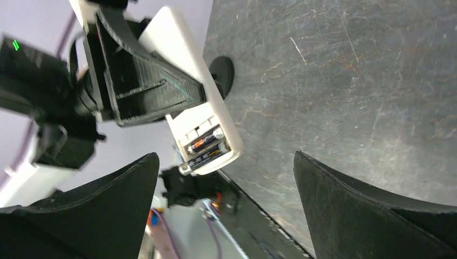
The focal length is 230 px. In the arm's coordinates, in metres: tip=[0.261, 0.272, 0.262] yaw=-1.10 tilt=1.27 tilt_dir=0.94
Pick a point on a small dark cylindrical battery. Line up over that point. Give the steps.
Small dark cylindrical battery: at (213, 136)
Going straight down, the gripper lands at: (388, 158)
Offset right in the image ≈ -0.022 m
Offset up in the image ≈ 0.016 m
Image right, in the arm's axes = (cos(yaw), sin(yaw)) = (cos(-1.10), sin(-1.10)) = (0.454, -0.891)
Image up, in the arm's axes = (-sin(yaw), cos(yaw)) = (0.891, 0.454)
Move = offset right · image right + offset up · image up = -0.022 · (0.454, -0.891) + 0.016 · (0.891, 0.454) = (0.004, 0.027) m
New position = tip + move = (0.261, 0.272) + (0.004, 0.027) = (0.265, 0.299) m
Distance to move = √(0.004² + 0.027²) = 0.027 m
Already lined up (within 0.02 m)? 0.027 ≥ 0.02, so no
